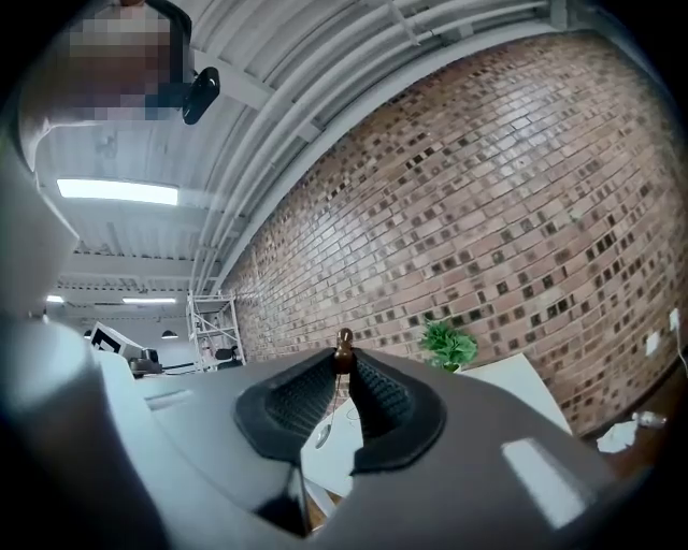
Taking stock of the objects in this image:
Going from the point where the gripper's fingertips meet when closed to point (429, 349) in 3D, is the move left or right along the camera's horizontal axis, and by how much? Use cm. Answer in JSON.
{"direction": "right", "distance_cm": 32.2}

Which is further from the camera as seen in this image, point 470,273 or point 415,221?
point 415,221

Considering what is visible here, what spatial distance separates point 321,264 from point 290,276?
0.358 m

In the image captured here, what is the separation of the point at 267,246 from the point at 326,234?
82.5cm

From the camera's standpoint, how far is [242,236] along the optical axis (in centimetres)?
200.5

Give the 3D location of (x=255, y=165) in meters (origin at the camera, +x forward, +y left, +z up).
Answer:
(1.110, 0.752, 0.879)

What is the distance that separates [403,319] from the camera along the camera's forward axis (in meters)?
0.727

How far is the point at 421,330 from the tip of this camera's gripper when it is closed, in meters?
0.703

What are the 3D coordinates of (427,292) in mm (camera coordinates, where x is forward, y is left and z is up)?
(669, -363, -96)

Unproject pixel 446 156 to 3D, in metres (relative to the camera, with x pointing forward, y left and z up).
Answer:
(0.608, -0.489, 0.554)

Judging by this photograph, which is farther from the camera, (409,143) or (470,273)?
(409,143)

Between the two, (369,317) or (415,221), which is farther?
(369,317)

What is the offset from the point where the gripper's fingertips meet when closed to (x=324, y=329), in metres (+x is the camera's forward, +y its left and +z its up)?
(0.920, 0.133, -0.332)

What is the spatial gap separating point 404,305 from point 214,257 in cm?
275.3

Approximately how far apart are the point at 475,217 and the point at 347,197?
706mm

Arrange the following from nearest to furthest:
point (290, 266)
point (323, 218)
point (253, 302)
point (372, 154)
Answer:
point (372, 154)
point (323, 218)
point (290, 266)
point (253, 302)

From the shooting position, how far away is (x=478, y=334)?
1.727 ft

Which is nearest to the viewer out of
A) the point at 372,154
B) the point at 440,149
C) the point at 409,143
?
the point at 440,149

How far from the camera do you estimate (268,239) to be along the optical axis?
5.006 ft

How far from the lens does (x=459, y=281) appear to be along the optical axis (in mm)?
590

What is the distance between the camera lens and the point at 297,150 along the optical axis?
1322 mm

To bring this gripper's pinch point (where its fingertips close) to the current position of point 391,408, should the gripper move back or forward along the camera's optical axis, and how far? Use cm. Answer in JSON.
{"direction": "back", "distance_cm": 5.0}

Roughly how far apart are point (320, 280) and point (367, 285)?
0.343 m

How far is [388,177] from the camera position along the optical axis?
2.604 feet

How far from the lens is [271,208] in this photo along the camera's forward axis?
1.525 metres

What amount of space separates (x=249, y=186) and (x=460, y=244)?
1.702m

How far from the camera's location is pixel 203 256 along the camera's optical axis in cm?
206.6
